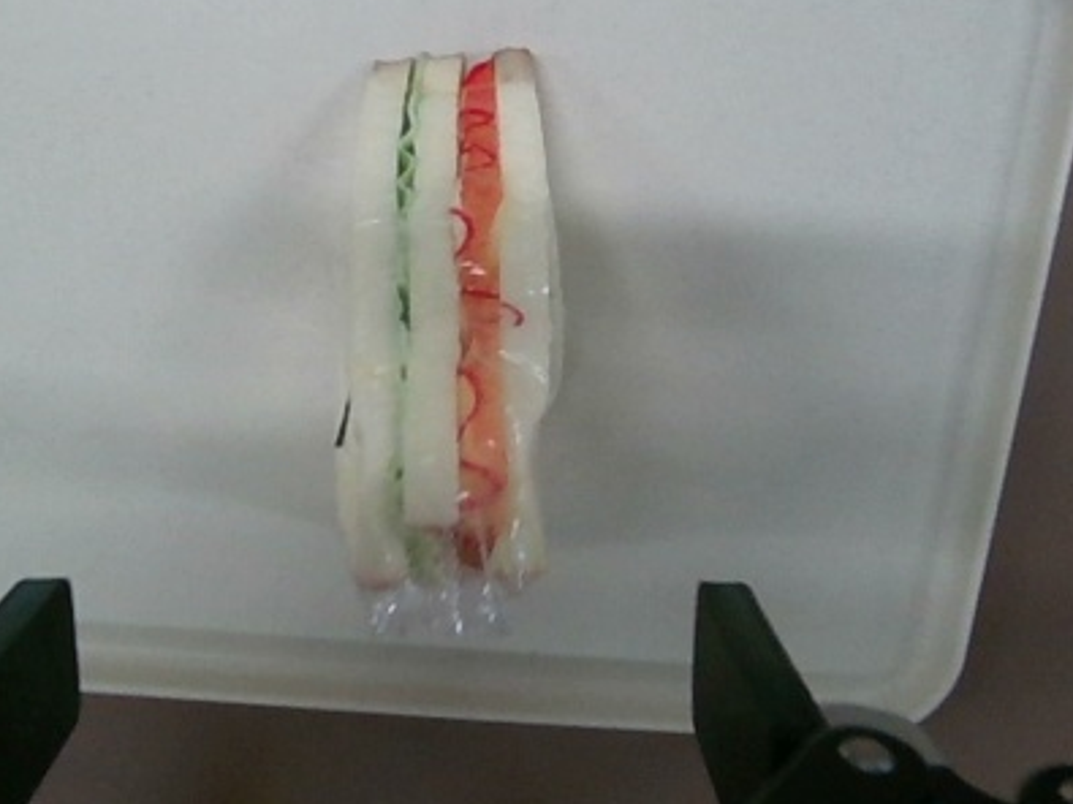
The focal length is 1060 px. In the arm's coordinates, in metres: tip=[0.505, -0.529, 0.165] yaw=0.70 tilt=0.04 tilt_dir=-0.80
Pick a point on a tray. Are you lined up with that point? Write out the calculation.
Tray: at (58, 55)
Spot straight below the gripper: (413, 432)
Gap right in the picture ~ -0.104 m
Gap up in the picture ~ 0.081 m
Picture right, in the arm's axes = (cos(yaw), sin(yaw)) = (cos(0.70), sin(0.70)) = (0.765, 0.644)
Picture up, in the arm's axes = (-sin(yaw), cos(yaw)) = (-0.644, 0.765)
Move = gap right * picture right + gap up * picture up = -0.104 * (0.765, 0.644) + 0.081 * (-0.644, 0.765) = (-0.132, -0.005) m
New position = tip + move = (0.505, -0.529) + (-0.132, -0.005) = (0.373, -0.534) m
Distance to move = sqrt((-0.132)**2 + (-0.005)**2) = 0.132 m
Lined up (within 0.02 m)? 0.132 >= 0.02, so no
